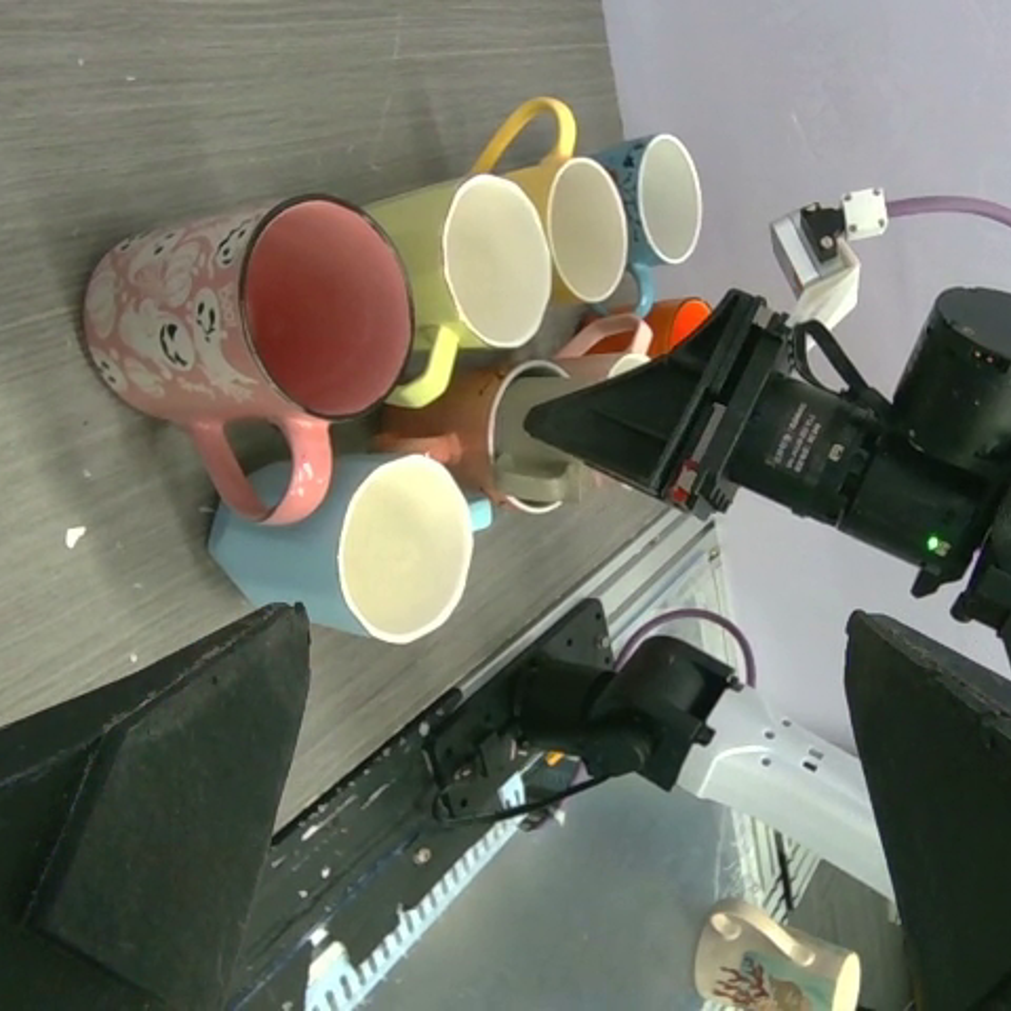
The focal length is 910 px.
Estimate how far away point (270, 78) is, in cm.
46.1
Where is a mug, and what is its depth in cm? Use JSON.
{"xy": [245, 310], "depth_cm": 32.5}
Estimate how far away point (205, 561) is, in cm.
44.4
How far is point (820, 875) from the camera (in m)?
1.179
